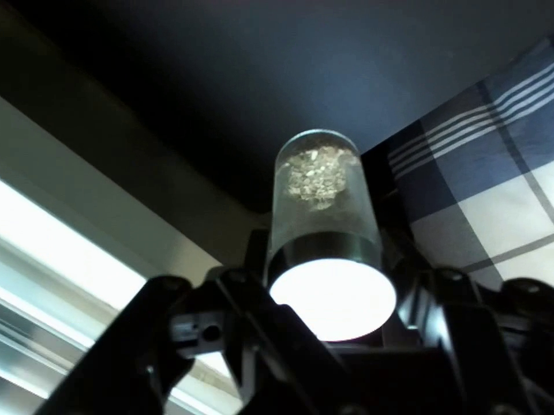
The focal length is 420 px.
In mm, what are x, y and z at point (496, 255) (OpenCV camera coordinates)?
(255, 56, 516)

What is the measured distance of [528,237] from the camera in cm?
49.9

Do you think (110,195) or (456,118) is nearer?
(110,195)

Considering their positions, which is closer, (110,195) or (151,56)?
(110,195)

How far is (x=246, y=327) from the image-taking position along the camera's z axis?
3.94 inches

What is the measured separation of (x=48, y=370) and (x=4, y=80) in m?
0.242

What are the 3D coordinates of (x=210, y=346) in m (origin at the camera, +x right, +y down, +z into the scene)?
(-0.019, 0.040, 0.119)

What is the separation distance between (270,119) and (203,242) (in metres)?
0.144

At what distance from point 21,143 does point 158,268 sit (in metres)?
0.137

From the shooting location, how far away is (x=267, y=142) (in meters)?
0.451

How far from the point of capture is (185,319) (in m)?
0.110

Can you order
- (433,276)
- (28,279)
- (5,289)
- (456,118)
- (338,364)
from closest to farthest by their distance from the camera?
(338,364), (433,276), (5,289), (28,279), (456,118)

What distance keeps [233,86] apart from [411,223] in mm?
310

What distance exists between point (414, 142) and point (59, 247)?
18.03 inches

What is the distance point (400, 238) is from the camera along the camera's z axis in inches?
6.41

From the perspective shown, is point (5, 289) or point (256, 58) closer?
point (5, 289)

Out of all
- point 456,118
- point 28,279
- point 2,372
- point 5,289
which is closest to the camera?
point 2,372

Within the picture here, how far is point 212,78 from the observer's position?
41.1 cm

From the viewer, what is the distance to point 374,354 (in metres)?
0.097

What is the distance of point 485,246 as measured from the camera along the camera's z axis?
20.59 inches

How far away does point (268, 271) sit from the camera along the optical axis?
6.12 inches

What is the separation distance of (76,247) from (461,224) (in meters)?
0.445

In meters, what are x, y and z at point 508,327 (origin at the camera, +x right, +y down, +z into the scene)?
(0.063, 0.033, 0.121)
